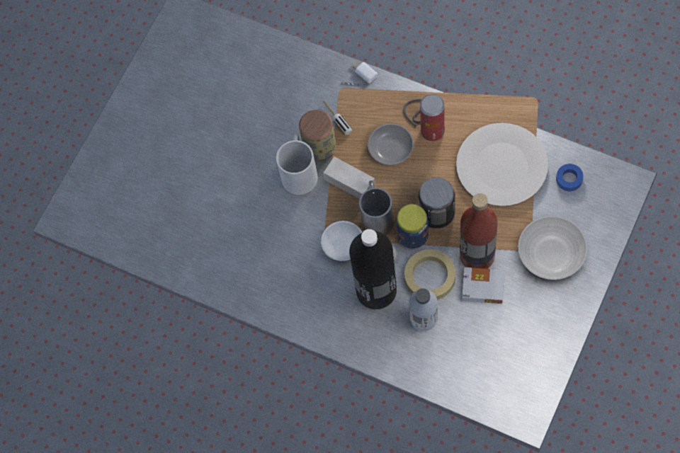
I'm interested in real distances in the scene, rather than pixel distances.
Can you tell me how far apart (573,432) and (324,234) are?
1092 millimetres

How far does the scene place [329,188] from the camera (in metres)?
3.242

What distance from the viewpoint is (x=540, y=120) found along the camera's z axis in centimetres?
422.2

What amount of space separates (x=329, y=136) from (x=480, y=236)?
17.21 inches

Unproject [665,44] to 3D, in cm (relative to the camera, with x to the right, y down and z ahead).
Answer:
(95.5, -53.3, 428.7)

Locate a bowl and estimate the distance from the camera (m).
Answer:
(552, 247), 3.149 m

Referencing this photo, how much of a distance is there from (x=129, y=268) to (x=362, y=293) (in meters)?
0.529

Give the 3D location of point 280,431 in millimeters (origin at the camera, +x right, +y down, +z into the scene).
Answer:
(-161, 551, 3925)

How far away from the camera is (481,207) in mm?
2878

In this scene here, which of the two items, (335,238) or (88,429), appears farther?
(88,429)

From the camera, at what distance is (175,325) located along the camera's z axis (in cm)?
406.0

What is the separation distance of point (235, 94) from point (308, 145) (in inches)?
11.12

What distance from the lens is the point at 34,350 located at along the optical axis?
13.324 feet

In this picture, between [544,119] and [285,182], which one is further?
[544,119]

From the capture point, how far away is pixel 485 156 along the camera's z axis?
3.241 meters

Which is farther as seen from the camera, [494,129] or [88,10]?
[88,10]

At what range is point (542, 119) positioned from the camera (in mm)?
4222

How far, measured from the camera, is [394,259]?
314.8 centimetres
